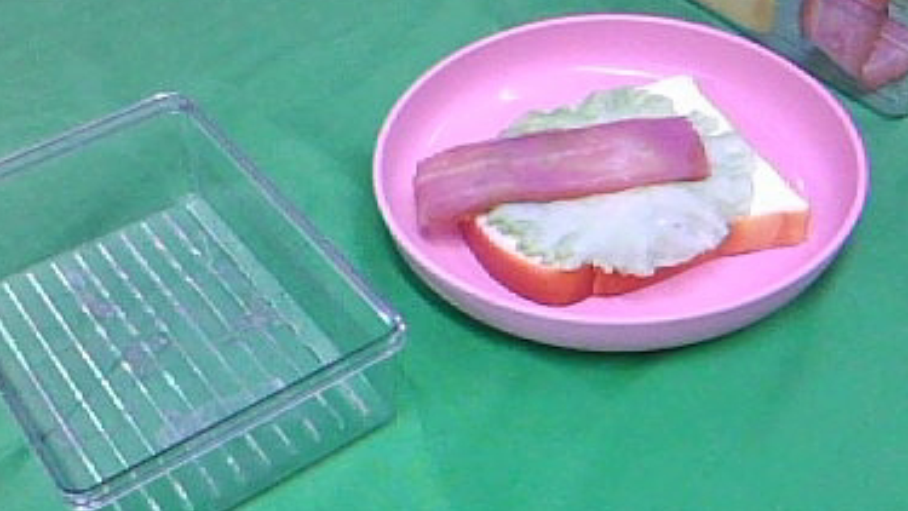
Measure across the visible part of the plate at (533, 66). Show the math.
Actual span ~ 20.7 cm
Edge pixels: (374, 182), (868, 182)
Span in the image = 868 - 374 = 494 px
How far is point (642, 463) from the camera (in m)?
0.447
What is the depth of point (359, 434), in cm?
45.8
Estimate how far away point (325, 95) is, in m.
0.609
